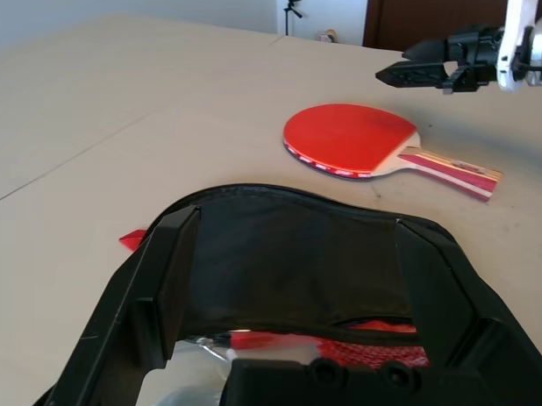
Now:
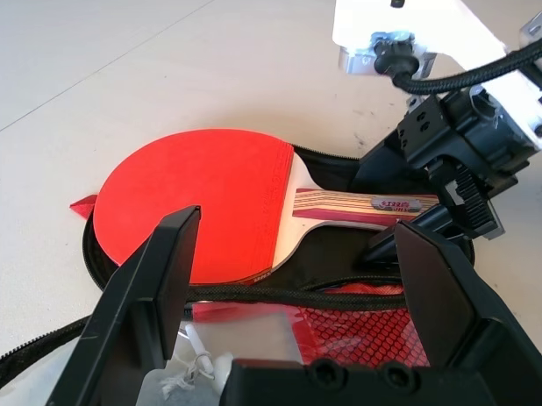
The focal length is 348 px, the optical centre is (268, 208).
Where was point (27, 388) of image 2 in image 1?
hidden
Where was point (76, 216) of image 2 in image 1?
[124, 248]
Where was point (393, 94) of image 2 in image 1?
hidden
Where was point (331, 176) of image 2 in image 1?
[351, 223]
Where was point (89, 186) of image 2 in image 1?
[133, 222]
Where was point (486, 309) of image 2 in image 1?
on the gripper
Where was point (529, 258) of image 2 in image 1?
[532, 306]
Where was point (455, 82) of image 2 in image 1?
moved
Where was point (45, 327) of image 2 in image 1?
hidden
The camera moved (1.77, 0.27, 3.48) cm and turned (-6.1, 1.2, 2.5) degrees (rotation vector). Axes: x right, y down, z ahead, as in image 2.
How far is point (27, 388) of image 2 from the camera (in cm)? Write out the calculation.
Match in image 1: hidden, so can't triangulate
Estimated depth ≈ 20.7 cm
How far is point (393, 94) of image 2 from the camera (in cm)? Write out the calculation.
Match in image 1: hidden, so can't triangulate
Estimated depth ≈ 35.3 cm
